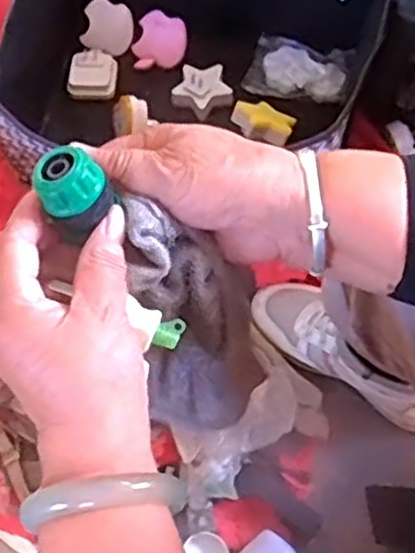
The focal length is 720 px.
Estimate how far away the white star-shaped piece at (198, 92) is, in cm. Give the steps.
Edge pixels: (171, 92), (233, 92)
Actual size ≈ 8.2 cm
Size in pixels = 233 − 171 = 62 px
Depth = focal length × actual size ÷ size in pixels = 720 × 8.2 ÷ 62 = 95.2 cm
